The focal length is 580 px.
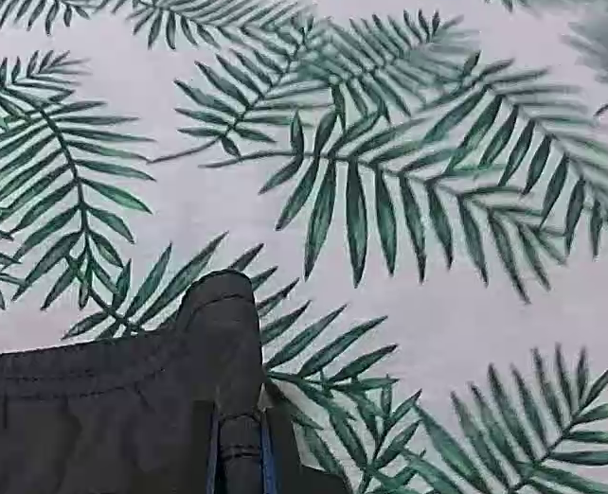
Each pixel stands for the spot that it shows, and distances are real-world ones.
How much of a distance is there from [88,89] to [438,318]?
0.20 meters

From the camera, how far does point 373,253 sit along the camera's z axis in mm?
211

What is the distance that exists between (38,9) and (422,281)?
28.6 cm

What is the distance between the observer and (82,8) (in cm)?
31.7

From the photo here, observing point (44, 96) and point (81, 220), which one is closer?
point (81, 220)

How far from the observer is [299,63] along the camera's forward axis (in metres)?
0.28

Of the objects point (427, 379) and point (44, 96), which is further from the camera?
point (44, 96)

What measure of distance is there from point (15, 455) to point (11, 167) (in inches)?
5.36

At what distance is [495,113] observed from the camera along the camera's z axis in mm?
254

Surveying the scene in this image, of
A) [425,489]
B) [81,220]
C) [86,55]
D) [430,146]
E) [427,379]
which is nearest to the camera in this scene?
[425,489]

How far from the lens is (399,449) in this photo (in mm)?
167

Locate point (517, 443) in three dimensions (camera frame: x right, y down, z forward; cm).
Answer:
(6.9, 6.1, 16.8)

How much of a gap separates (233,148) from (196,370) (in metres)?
0.11

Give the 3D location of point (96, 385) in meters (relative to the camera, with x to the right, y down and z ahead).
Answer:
(-0.063, 0.043, 0.167)

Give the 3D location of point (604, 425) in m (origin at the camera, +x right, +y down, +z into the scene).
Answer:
(0.102, 0.058, 0.169)

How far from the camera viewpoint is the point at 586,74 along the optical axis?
26.5 centimetres

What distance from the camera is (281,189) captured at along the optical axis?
228 mm

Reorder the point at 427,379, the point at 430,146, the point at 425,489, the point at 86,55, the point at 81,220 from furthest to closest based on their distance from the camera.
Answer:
1. the point at 86,55
2. the point at 430,146
3. the point at 81,220
4. the point at 427,379
5. the point at 425,489

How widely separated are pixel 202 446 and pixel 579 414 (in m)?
0.14

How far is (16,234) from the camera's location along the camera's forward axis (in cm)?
20.9

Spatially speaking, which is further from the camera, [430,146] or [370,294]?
[430,146]

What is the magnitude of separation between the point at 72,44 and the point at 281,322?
8.22 inches

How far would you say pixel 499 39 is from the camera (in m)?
0.29
